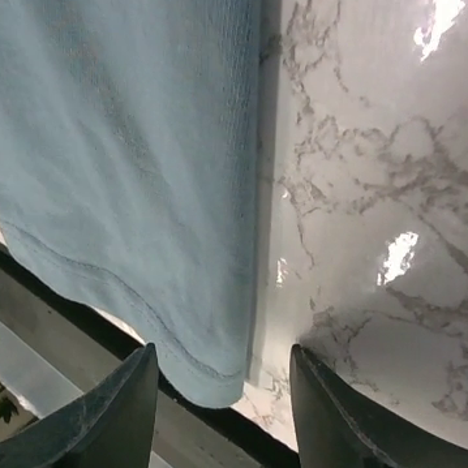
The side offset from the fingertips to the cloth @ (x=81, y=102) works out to 3.8 cm left.
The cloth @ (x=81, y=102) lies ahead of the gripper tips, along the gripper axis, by 4.6 cm.
